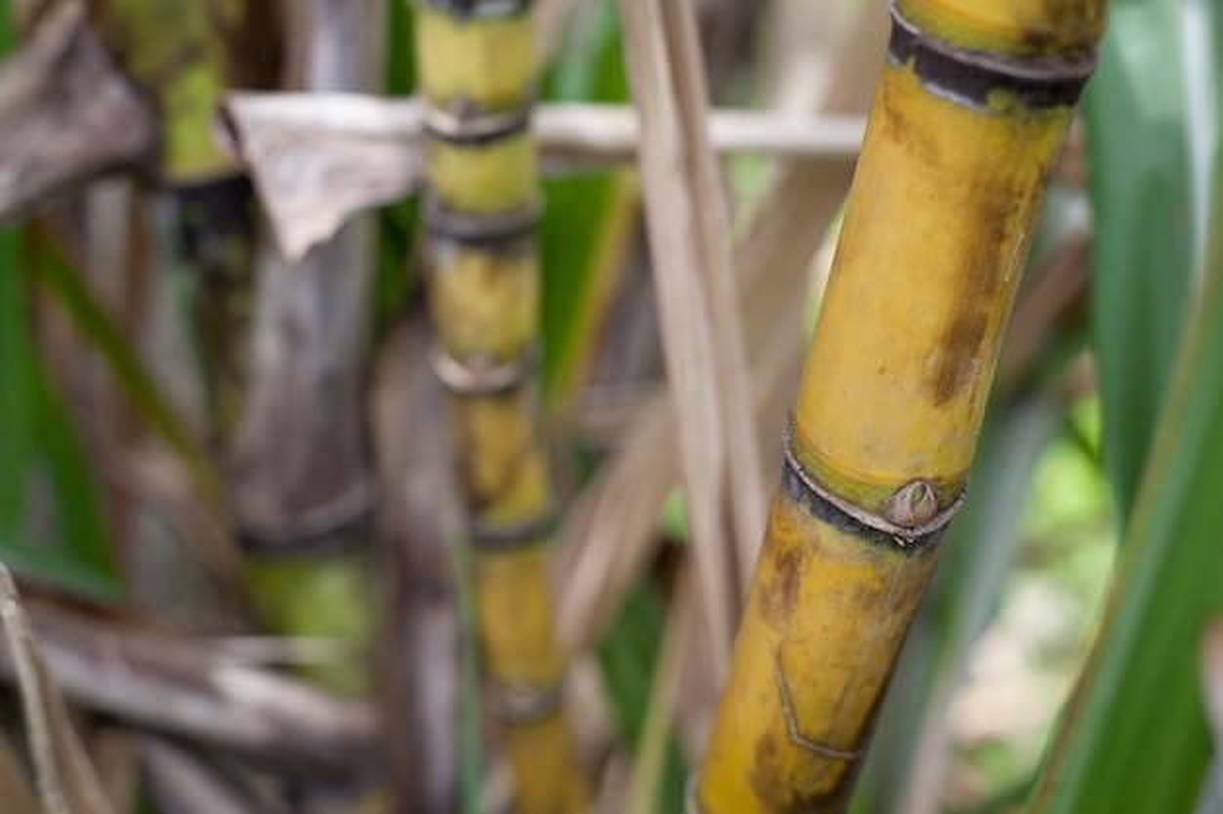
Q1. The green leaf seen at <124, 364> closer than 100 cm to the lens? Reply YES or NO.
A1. YES.

